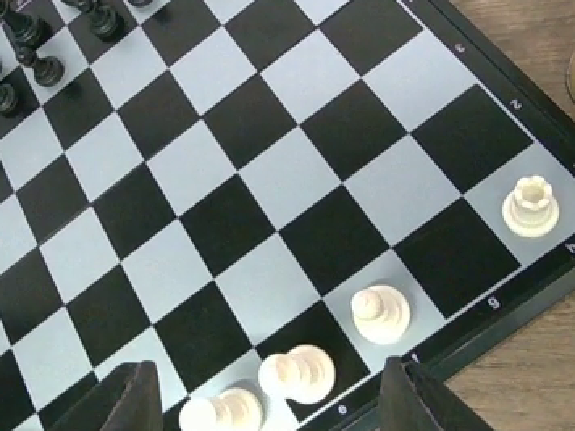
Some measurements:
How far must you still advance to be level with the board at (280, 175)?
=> around 15.8 cm
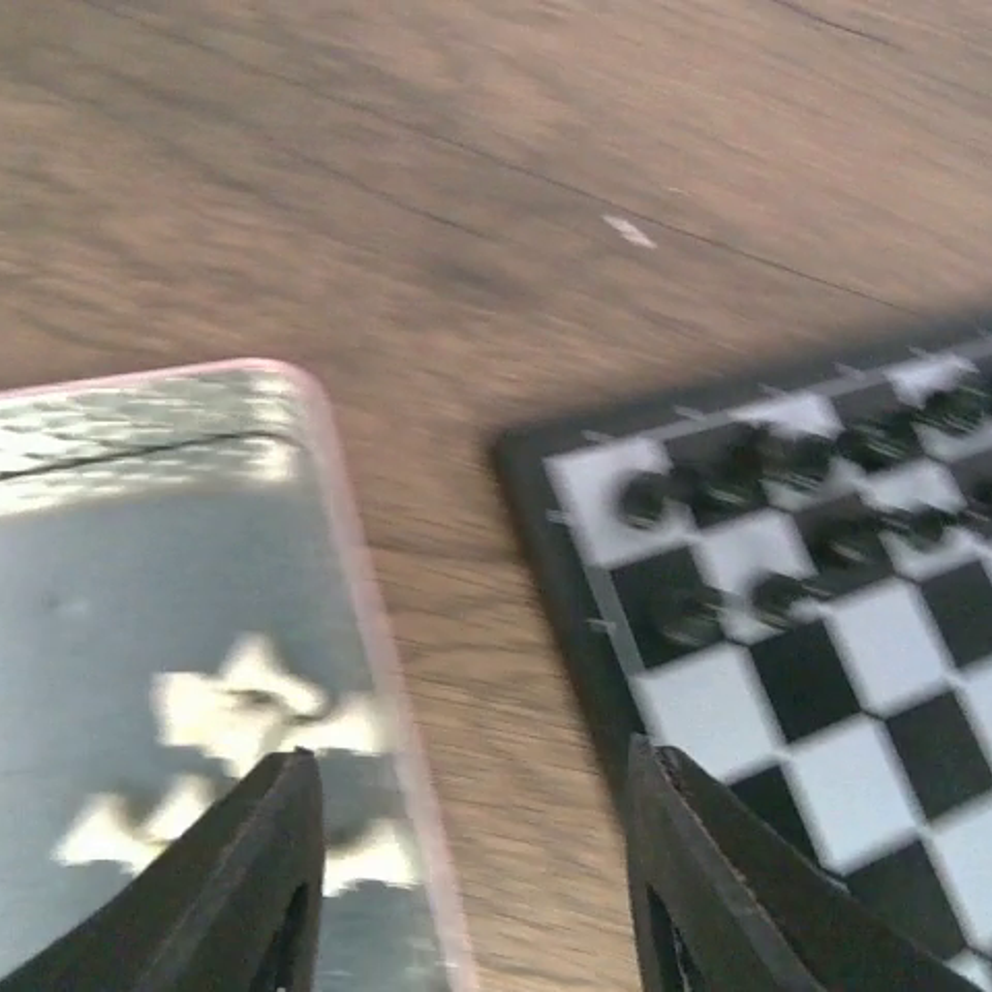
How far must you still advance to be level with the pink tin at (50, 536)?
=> around 11.2 cm
